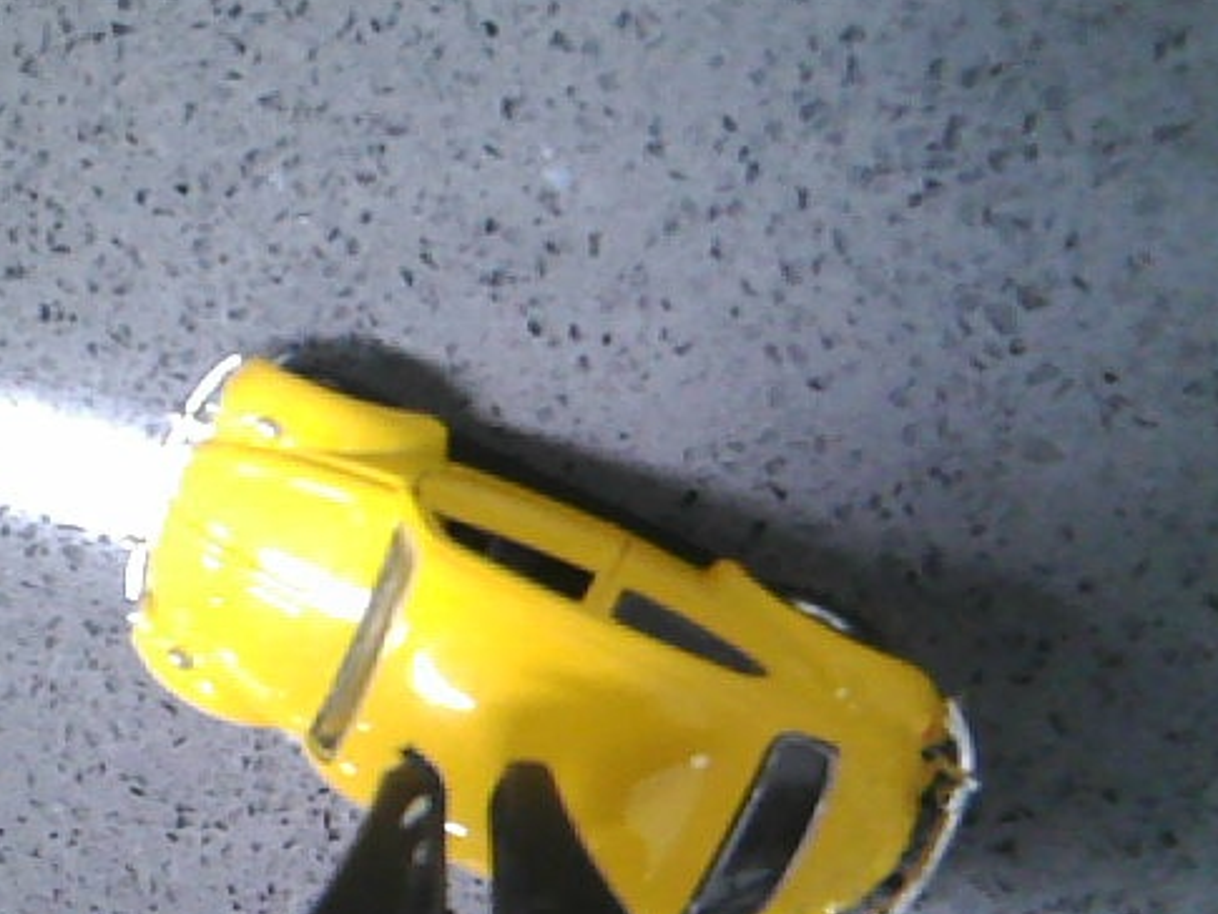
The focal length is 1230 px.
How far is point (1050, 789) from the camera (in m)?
0.163
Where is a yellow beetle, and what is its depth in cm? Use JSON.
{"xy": [352, 591], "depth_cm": 14.4}
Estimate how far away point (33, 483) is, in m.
0.188
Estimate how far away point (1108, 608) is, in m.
0.158
